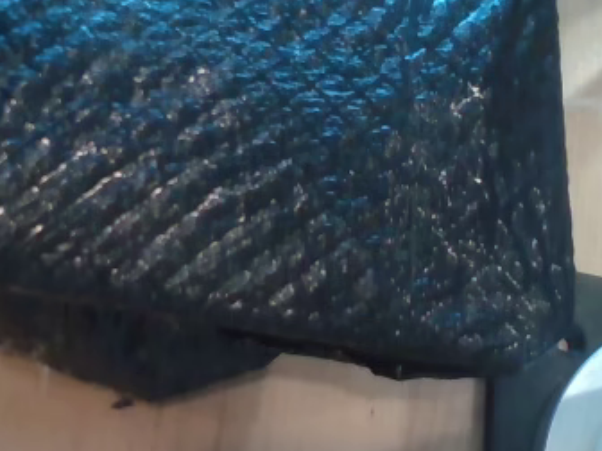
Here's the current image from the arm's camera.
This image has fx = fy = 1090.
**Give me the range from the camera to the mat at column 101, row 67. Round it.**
roughly 25 cm

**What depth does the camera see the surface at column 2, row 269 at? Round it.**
roughly 24 cm

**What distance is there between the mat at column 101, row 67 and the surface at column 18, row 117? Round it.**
roughly 2 cm

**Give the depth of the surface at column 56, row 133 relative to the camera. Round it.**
roughly 25 cm

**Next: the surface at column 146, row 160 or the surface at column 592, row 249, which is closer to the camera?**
the surface at column 146, row 160

